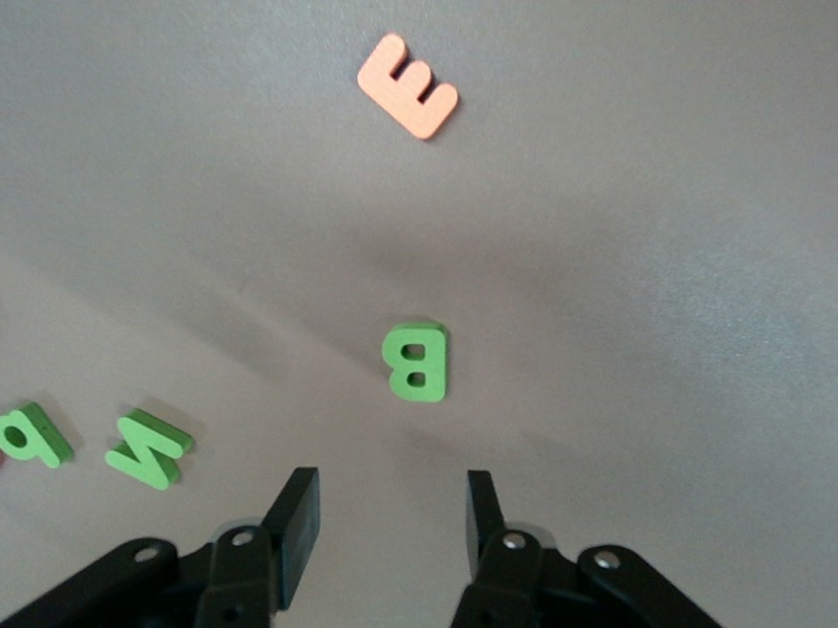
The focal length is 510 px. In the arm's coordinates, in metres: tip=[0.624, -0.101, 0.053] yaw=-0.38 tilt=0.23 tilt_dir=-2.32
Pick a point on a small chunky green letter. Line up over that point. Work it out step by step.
Small chunky green letter: at (30, 437)
Where the gripper would land: (410, 423)
Error right in the picture ≈ -0.176 m
Error up in the picture ≈ -0.010 m
Picture right, in the arm's axes = (cos(yaw), sin(yaw)) = (cos(-0.38), sin(-0.38)) = (0.929, -0.371)
Picture up, in the arm's axes = (-sin(yaw), cos(yaw)) = (0.371, 0.929)
Move = error right × picture right + error up × picture up = -0.176 × (0.929, -0.371) + (-0.010) × (0.371, 0.929) = (-0.167, 0.056) m
Target = tip + move = (0.624, -0.101) + (-0.167, 0.056) = (0.457, -0.045) m
Length of the move = √((-0.167)² + 0.056²) = 0.176 m
Lined up already (within 0.02 m)? 0.176 ≥ 0.02, so no
